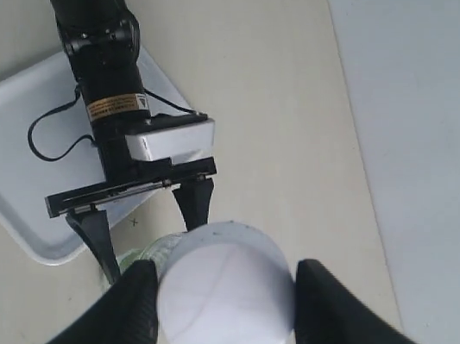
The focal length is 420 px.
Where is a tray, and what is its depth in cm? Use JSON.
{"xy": [0, 156], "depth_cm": 45.0}
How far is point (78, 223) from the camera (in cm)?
31.9
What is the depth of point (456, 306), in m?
0.541
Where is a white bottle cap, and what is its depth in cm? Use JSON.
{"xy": [226, 295], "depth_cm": 10.2}
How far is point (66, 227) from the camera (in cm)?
45.9
